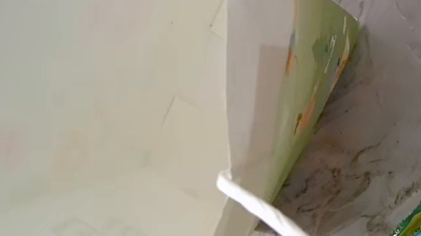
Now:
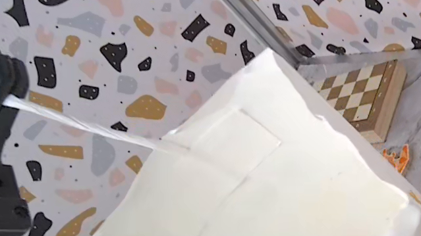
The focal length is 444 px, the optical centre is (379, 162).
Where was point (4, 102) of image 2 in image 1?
out of view
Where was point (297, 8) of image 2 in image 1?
out of view
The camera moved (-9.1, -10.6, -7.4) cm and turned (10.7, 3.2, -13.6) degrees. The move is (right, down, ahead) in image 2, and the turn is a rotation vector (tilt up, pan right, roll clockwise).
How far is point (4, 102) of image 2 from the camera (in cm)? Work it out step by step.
In image 1: out of view, so can't triangulate
Estimated depth ~ 19.7 cm
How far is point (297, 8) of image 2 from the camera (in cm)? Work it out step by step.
In image 1: out of view, so can't triangulate
Estimated depth ~ 78.8 cm
